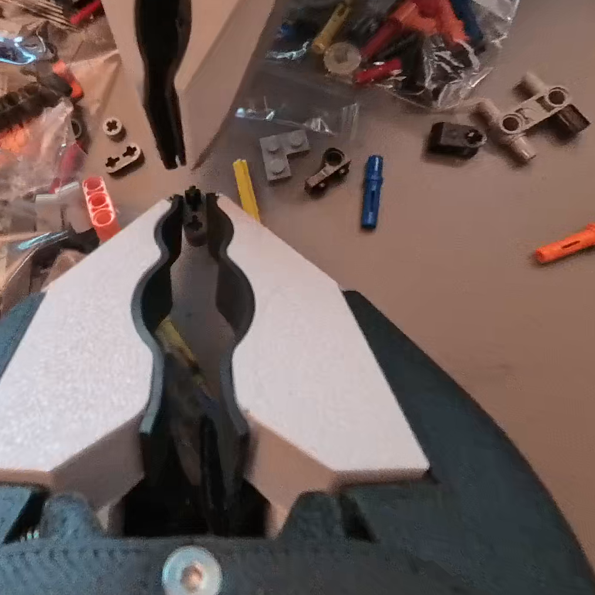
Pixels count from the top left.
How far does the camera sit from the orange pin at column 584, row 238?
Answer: Roughly 6.2 inches.
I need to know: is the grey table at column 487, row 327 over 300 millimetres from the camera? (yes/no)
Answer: No.
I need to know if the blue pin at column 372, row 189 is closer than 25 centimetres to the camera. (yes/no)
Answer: Yes.
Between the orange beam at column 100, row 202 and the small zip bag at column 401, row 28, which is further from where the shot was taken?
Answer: The small zip bag.
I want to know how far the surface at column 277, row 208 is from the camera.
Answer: Roughly 6.4 inches.
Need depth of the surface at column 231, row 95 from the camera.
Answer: Roughly 4.4 inches.
